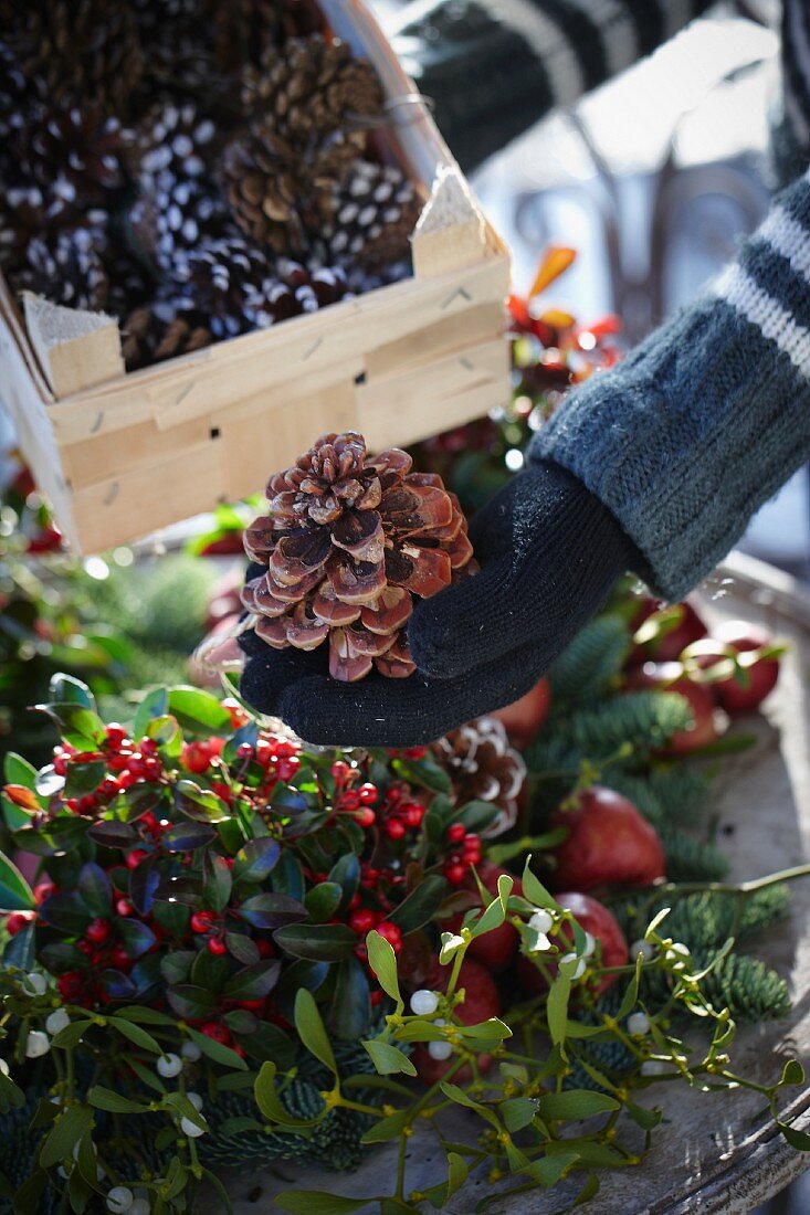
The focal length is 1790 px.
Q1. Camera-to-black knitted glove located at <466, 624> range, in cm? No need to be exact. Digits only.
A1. 71

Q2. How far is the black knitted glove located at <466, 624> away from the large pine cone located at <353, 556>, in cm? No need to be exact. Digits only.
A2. 5

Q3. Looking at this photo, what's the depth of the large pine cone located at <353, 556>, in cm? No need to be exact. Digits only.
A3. 69

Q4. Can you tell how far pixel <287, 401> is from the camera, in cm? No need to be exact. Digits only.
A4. 83

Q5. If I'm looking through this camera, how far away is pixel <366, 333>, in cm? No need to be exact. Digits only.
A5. 82

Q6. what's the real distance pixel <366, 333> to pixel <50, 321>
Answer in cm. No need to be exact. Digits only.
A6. 14

